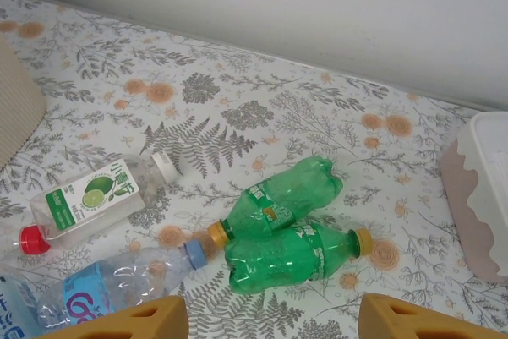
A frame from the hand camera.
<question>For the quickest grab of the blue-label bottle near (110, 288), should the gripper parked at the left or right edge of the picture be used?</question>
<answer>left</answer>
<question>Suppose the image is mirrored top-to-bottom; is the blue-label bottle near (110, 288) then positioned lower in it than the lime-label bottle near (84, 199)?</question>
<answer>no</answer>
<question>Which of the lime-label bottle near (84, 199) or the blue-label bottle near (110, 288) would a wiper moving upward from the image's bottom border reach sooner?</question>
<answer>the blue-label bottle</answer>
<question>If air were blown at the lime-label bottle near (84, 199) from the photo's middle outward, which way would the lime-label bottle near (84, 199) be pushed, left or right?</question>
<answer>left</answer>
